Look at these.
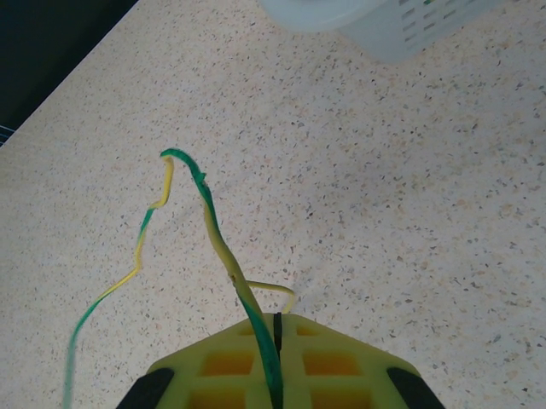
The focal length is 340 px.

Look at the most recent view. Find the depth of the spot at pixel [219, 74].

305 millimeters.

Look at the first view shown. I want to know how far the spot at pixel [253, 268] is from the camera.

248 millimeters.

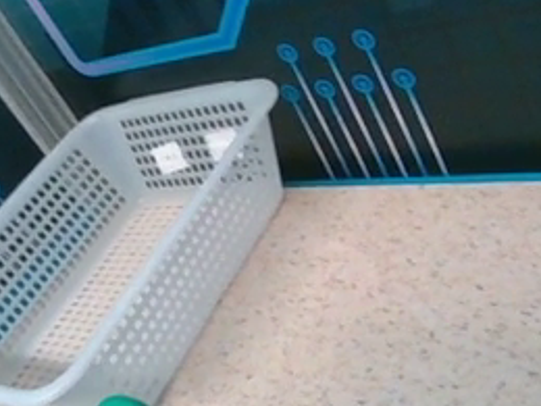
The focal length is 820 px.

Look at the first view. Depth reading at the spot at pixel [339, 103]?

237 millimeters.

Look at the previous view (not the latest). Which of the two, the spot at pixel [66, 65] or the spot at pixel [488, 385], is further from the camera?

The spot at pixel [66, 65].

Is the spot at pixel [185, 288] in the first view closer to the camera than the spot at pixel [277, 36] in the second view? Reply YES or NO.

YES.

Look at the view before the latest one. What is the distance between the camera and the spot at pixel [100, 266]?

342 millimeters.

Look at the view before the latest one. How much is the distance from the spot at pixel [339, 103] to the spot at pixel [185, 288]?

190 millimeters.

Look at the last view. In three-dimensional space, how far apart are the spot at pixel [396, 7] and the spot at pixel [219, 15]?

161 millimeters.

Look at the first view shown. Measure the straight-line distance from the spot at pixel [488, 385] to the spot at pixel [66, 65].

584 millimeters.

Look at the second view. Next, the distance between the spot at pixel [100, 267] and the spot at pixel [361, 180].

272 millimeters.

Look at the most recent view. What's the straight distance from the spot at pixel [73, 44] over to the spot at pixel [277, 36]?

249 millimeters.

